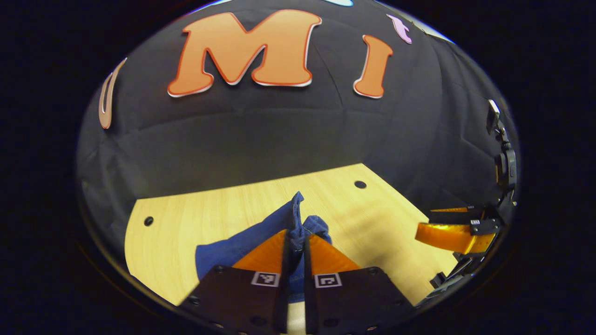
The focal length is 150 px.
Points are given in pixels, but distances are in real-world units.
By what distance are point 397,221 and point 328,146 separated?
0.429m

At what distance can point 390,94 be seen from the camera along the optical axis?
497 millimetres

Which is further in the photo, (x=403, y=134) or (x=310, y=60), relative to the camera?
(x=403, y=134)

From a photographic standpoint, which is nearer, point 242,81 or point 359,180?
point 242,81

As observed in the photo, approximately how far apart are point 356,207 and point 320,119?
14.70 inches

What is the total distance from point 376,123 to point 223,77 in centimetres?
63.1

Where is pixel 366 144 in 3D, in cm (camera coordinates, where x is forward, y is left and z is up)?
(65.3, -33.3, 13.8)

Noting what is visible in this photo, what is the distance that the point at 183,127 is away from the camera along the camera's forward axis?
29.5 cm

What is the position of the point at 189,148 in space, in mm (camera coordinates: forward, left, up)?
(341, 309, 71)

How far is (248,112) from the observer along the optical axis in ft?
1.176

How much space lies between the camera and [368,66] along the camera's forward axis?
364mm

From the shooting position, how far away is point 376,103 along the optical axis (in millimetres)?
500

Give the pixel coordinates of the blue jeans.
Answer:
[223, 251]

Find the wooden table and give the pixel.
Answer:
[223, 209]

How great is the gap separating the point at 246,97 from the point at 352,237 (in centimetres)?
52.1

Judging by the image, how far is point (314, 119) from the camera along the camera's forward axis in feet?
1.490

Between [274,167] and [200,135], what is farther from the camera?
[274,167]

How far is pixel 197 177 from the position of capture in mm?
413

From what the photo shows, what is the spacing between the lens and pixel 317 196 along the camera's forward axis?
52.8 cm
